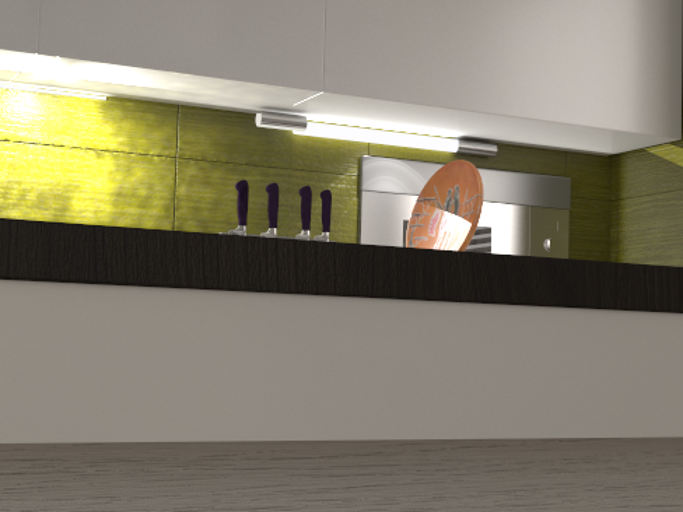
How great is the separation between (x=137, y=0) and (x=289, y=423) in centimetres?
171

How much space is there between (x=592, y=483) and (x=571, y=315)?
34 cm

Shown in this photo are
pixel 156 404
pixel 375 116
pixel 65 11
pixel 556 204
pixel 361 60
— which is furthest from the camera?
pixel 556 204

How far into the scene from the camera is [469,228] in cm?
178

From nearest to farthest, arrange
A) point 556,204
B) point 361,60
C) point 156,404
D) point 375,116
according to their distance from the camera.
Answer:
1. point 156,404
2. point 361,60
3. point 375,116
4. point 556,204

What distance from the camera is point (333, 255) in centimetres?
123

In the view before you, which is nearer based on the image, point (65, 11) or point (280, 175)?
point (65, 11)

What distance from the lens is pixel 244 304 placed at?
1.19m

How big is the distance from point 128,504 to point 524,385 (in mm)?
442

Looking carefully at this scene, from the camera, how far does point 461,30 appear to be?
9.98 feet

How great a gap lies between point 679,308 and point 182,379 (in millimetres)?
590

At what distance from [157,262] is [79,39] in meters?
1.61

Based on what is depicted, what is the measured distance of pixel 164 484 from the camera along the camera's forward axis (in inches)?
53.4

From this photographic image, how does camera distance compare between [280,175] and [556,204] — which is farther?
[556,204]

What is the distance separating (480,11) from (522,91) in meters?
0.22

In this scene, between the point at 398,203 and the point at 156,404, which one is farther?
the point at 398,203

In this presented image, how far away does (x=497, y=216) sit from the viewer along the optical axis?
3432 millimetres

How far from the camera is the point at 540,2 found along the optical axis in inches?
124

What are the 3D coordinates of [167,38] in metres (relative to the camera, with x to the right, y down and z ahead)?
(-0.38, -0.47, 2.73)

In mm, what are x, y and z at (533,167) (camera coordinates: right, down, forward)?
(548, -253, 3508)

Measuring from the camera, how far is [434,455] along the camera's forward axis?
150 centimetres

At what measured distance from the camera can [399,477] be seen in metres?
1.48

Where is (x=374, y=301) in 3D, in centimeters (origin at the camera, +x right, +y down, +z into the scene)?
(3, 5, 125)
